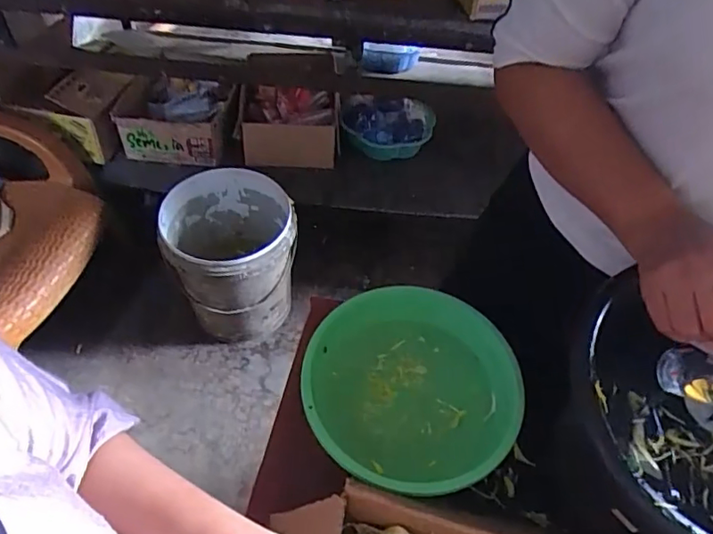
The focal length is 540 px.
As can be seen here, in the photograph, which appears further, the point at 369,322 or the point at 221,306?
the point at 221,306

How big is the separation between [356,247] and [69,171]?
0.759 m

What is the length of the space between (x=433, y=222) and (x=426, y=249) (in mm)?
89

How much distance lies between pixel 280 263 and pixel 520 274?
2.120 feet

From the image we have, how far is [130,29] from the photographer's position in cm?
192.4

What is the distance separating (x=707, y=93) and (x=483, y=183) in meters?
1.047

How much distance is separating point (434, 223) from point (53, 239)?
0.924 meters

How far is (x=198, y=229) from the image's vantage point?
1.439 metres

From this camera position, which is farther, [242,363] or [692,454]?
[242,363]

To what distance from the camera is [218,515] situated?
0.302 meters

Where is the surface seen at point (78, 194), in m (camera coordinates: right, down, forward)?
(-0.666, -0.174, 1.301)

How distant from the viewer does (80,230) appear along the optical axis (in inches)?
47.90

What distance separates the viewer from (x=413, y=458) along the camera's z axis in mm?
575

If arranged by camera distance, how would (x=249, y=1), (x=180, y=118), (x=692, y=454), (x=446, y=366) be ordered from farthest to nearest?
(x=180, y=118) > (x=249, y=1) > (x=446, y=366) > (x=692, y=454)

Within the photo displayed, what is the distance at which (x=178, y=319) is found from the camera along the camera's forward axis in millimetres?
1449

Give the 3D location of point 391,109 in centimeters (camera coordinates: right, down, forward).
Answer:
(9.3, -41.6, 142.7)

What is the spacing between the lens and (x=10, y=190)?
132.3 centimetres

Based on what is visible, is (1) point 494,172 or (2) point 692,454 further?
(1) point 494,172

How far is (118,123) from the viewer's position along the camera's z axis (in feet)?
4.337

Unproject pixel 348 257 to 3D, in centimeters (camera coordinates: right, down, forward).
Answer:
(-2.2, -2.7, 158.8)

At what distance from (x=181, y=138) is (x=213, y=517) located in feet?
3.917

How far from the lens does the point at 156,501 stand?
31.3 centimetres

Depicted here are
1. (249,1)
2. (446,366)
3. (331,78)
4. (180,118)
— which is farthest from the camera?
(180,118)
